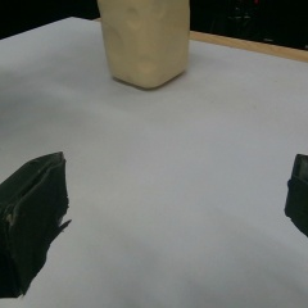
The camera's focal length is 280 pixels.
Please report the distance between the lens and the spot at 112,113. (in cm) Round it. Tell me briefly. Somewhere near 30 cm.
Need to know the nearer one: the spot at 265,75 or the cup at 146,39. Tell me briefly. I'd say the cup at 146,39.
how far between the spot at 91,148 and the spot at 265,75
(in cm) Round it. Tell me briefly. It's about 23 cm.
